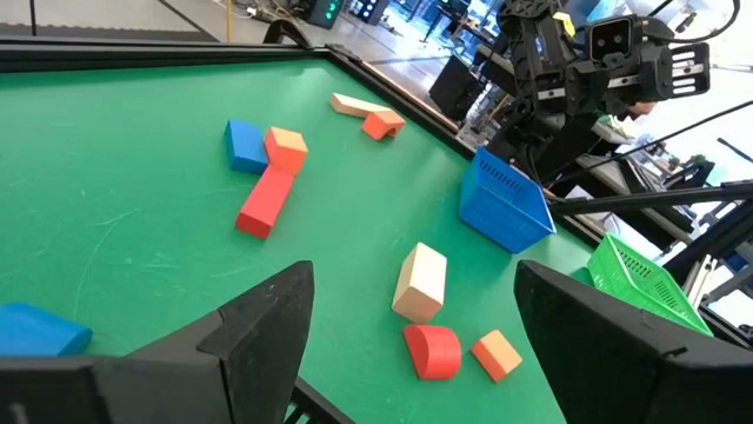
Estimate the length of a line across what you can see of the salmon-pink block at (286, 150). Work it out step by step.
Real size ~ 3.9 cm
Endpoints: (264, 142), (305, 157)
Apparent size = sqrt((305 - 264)**2 + (157 - 142)**2) = 44 px
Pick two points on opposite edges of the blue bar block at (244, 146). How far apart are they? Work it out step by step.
Real size ~ 3.1 cm
Endpoints: (229, 149), (262, 144)
Apparent size = sqrt((262 - 229)**2 + (149 - 144)**2) = 33 px
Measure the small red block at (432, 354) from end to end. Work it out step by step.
Real size ~ 3.5 cm
Endpoints: (432, 325), (432, 378)
Apparent size = 378 - 325 = 53 px
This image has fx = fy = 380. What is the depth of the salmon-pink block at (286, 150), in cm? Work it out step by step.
Depth = focal length * real size / apparent size = 380 * 3.9 / 44 = 33.7 cm
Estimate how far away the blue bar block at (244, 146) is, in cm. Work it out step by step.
Depth = focal length * real size / apparent size = 380 * 3.1 / 33 = 35.7 cm
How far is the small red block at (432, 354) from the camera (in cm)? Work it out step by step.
Depth = focal length * real size / apparent size = 380 * 3.5 / 53 = 25.1 cm
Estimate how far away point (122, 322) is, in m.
0.19
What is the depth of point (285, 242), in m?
0.30
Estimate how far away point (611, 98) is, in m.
0.47
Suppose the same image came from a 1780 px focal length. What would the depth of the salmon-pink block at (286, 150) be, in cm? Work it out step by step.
Depth = focal length * real size / apparent size = 1780 * 3.9 / 44 = 157.8 cm
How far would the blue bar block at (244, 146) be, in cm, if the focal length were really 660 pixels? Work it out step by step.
Depth = focal length * real size / apparent size = 660 * 3.1 / 33 = 62.0 cm
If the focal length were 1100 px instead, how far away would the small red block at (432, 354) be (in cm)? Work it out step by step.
Depth = focal length * real size / apparent size = 1100 * 3.5 / 53 = 72.6 cm
